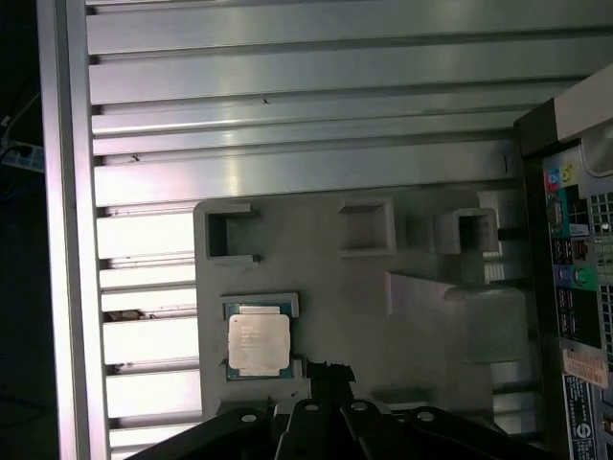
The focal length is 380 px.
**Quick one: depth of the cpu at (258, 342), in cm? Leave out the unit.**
26.6

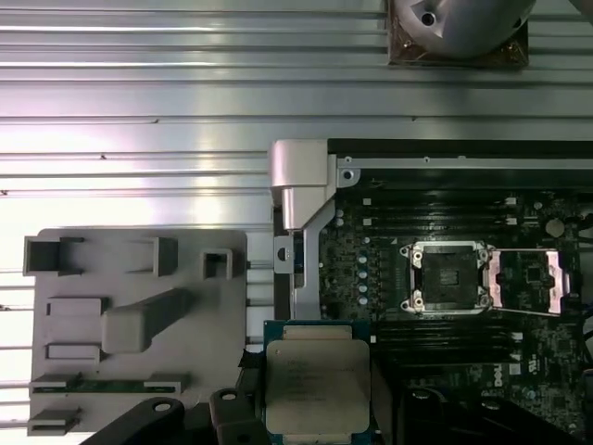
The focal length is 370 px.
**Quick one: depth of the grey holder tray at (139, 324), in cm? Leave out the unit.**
24.4

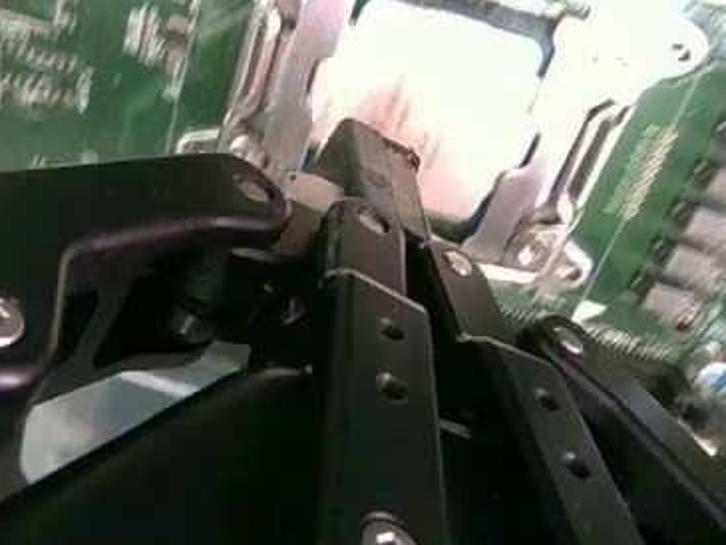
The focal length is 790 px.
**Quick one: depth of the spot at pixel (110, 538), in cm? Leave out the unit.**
6.4

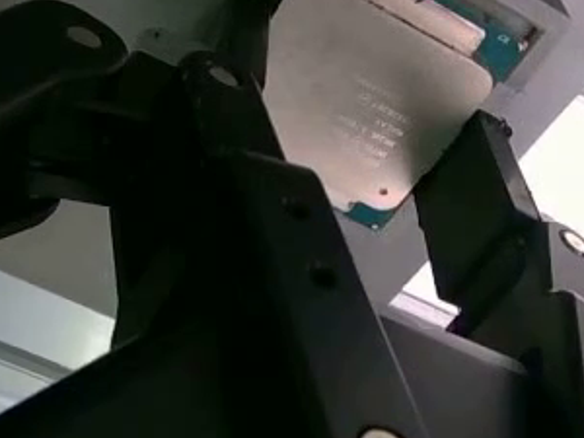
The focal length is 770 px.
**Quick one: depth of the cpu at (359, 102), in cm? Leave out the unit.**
14.7

